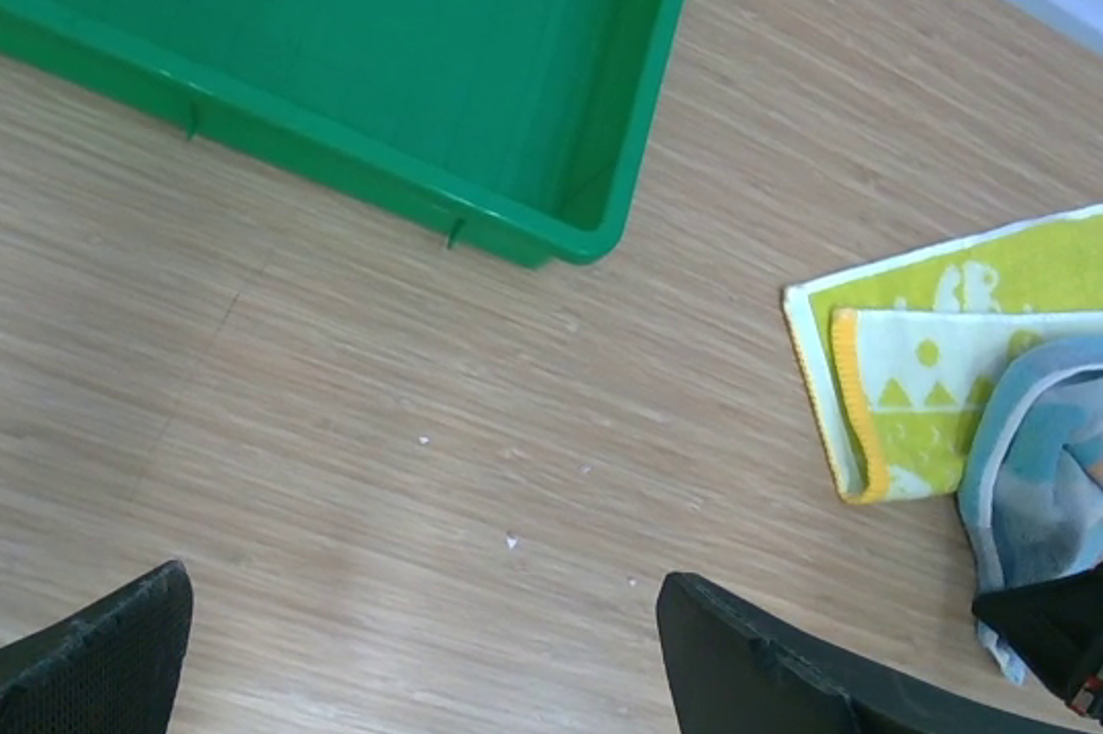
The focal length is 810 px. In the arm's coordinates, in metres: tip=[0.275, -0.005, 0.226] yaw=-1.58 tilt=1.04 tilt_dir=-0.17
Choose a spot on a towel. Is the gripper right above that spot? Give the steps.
Towel: pixel (1032, 485)
Spot straight below the gripper: (309, 587)
Offset right in the image ≈ 0.399 m
Offset up in the image ≈ 0.058 m
Image right, in the arm's axes = (cos(yaw), sin(yaw)) = (cos(-1.58), sin(-1.58)) = (-0.009, -1.000)
Image up, in the arm's axes = (-sin(yaw), cos(yaw)) = (1.000, -0.009)
Move = offset right × image right + offset up × image up = 0.399 × (-0.009, -1.000) + 0.058 × (1.000, -0.009) = (0.054, -0.400) m
New position = tip + move = (0.275, -0.005) + (0.054, -0.400) = (0.329, -0.405) m
Distance to move = √(0.054² + (-0.400)²) = 0.404 m
Lined up (within 0.02 m)? 0.404 ≥ 0.02, so no
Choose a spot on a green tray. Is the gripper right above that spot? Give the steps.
Green tray: pixel (477, 109)
Spot straight below the gripper: (309, 587)
Offset right in the image ≈ 0.074 m
Offset up in the image ≈ 0.233 m
Image right, in the arm's axes = (cos(yaw), sin(yaw)) = (cos(-1.58), sin(-1.58)) = (-0.009, -1.000)
Image up, in the arm's axes = (-sin(yaw), cos(yaw)) = (1.000, -0.009)
Move = offset right × image right + offset up × image up = 0.074 × (-0.009, -1.000) + 0.233 × (1.000, -0.009) = (0.232, -0.076) m
New position = tip + move = (0.275, -0.005) + (0.232, -0.076) = (0.507, -0.081) m
Distance to move = √(0.232² + (-0.076)²) = 0.244 m
Lined up (within 0.02 m)? 0.244 ≥ 0.02, so no
